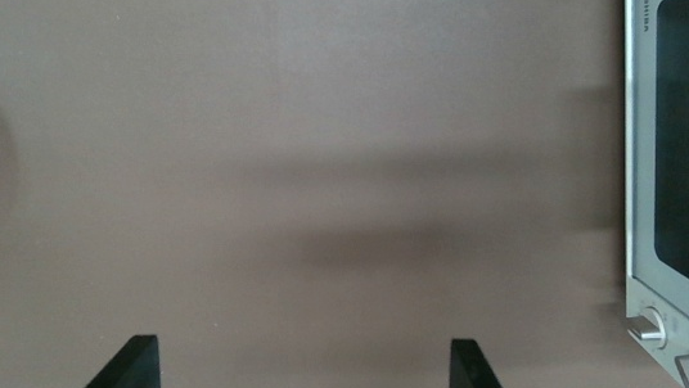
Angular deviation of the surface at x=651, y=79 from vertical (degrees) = 3
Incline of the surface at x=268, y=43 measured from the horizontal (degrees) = 0
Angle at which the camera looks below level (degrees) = 77
